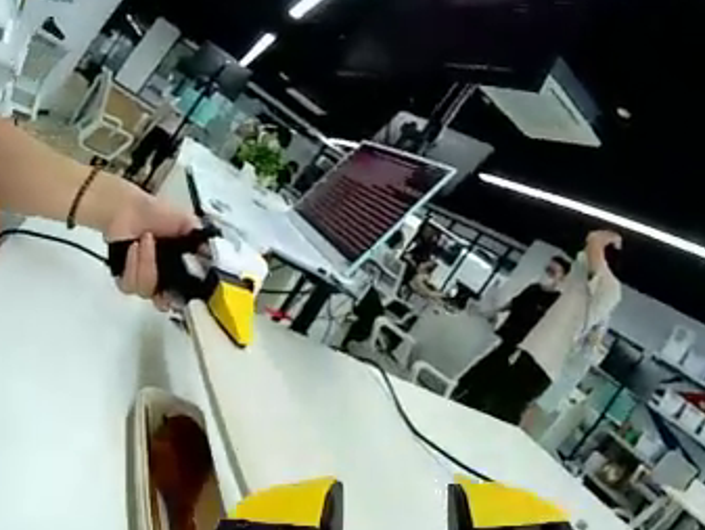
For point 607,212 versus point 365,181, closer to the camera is point 365,181.
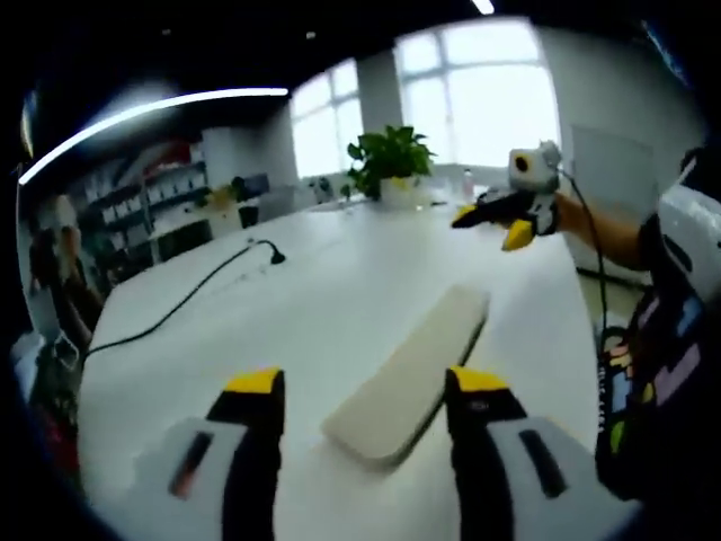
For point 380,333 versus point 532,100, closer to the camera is point 380,333.
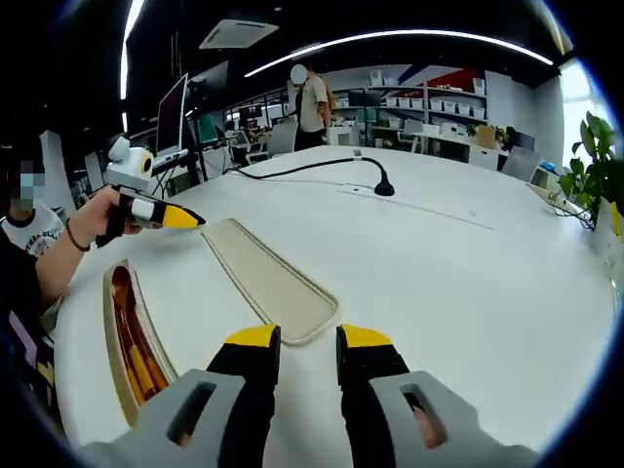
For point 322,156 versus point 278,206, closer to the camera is point 278,206.
